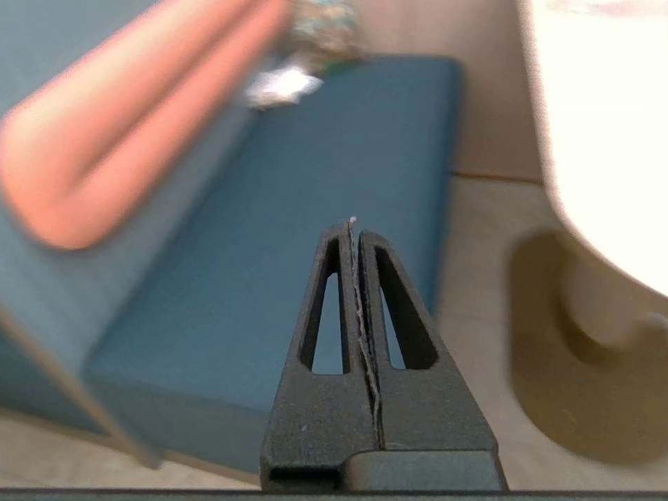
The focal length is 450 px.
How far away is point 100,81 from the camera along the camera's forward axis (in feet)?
2.000

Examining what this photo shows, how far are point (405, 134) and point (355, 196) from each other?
0.251 metres

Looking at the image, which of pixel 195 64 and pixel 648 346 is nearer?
pixel 195 64

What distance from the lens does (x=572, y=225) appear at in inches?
15.85

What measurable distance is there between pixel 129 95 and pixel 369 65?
86.3cm

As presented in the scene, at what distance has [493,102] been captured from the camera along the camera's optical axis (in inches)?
59.34

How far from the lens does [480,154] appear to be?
1.658m

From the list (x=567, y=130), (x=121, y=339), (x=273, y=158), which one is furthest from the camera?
(x=273, y=158)

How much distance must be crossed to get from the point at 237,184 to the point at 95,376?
469 mm

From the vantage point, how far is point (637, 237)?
39.1cm

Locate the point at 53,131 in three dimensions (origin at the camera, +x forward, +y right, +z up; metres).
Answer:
(0.518, -0.331, 0.140)

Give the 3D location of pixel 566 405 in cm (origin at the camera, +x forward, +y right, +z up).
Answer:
(108.3, 54.1, -36.3)

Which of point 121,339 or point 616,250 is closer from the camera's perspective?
point 616,250

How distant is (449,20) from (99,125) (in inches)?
44.61

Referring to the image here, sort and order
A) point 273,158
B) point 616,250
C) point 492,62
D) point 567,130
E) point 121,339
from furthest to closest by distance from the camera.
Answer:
point 492,62
point 273,158
point 121,339
point 567,130
point 616,250

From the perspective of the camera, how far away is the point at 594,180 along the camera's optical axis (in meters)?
0.446

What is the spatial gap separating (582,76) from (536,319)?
805 mm

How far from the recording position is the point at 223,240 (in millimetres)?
816

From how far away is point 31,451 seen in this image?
1.051 m

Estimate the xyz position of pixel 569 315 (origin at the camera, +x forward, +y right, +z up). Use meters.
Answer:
(1.165, 0.588, -0.163)

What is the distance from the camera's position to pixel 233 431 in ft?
2.202

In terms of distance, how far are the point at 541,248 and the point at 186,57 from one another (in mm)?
1162
